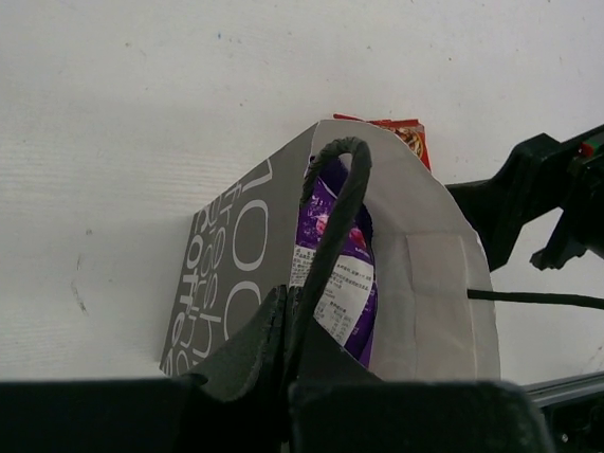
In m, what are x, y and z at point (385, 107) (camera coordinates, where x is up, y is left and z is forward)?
(0.125, -0.088, 0.430)

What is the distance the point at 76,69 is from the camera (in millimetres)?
313

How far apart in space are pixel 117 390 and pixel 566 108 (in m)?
0.672

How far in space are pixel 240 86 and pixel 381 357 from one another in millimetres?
257

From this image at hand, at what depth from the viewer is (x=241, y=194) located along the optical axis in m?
0.220

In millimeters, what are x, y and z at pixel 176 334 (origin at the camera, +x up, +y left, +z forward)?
(-77, 89, 294)

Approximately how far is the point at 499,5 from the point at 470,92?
0.449 feet

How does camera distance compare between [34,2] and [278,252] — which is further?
[34,2]

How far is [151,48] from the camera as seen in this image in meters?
0.337

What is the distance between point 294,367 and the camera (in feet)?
0.270

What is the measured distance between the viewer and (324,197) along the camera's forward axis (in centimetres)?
21.2

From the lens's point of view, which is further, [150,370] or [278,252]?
[150,370]

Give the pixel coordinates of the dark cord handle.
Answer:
[345,213]

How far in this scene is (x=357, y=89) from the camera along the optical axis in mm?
417

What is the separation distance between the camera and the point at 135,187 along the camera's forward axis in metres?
0.327

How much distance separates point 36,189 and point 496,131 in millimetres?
483

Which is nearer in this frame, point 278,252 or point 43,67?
point 278,252

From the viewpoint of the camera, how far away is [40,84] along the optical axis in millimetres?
304

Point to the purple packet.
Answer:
[337, 272]
